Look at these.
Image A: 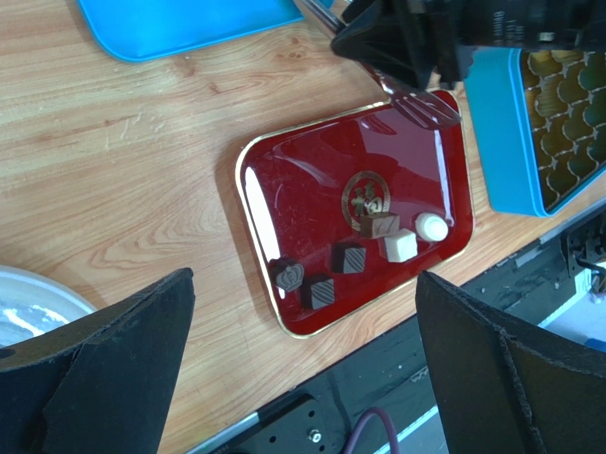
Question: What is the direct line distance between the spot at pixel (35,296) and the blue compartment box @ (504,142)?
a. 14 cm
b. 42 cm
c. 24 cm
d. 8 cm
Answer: b. 42 cm

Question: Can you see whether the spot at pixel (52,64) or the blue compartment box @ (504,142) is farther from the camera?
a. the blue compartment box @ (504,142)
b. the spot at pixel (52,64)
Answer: a. the blue compartment box @ (504,142)

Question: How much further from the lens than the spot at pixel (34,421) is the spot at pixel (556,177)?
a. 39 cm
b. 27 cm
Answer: a. 39 cm

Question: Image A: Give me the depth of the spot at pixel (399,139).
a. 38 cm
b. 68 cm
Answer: a. 38 cm

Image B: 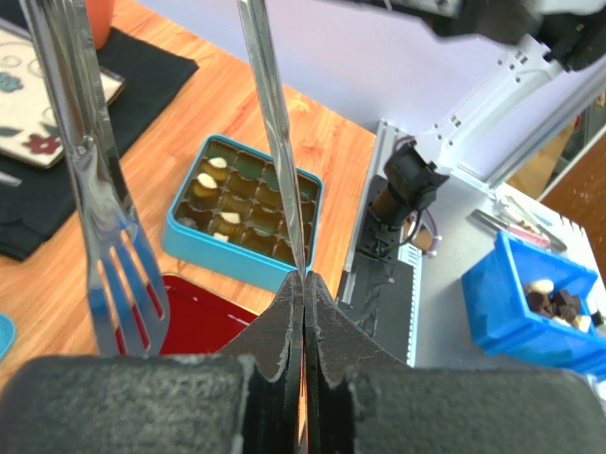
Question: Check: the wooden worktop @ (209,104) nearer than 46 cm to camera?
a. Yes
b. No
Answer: b. No

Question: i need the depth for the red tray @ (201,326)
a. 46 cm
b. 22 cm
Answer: a. 46 cm

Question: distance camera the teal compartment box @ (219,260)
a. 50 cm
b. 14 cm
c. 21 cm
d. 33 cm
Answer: a. 50 cm

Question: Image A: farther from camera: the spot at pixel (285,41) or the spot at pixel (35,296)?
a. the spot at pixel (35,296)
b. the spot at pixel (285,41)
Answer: b. the spot at pixel (285,41)

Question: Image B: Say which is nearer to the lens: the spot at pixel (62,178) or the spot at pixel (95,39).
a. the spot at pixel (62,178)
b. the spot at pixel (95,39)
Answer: a. the spot at pixel (62,178)

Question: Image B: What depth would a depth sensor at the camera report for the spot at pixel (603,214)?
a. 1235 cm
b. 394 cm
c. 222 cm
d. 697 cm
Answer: c. 222 cm

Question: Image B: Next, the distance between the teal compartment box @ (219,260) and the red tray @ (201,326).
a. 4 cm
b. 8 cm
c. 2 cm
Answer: b. 8 cm

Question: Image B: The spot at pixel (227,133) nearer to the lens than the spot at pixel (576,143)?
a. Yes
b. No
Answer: a. Yes

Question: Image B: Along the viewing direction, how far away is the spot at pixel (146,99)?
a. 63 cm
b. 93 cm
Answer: a. 63 cm

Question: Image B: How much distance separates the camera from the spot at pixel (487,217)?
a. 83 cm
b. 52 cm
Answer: a. 83 cm

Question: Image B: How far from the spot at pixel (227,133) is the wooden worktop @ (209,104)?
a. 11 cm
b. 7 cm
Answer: b. 7 cm

